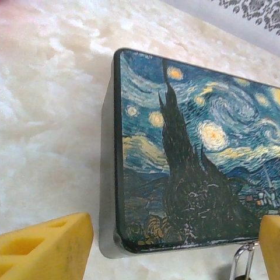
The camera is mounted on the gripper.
The axial distance from the jaws to the tin box at [213, 151] is 0.11 m.
To grasp the tin box at [213, 151], the jaws have to slide right.
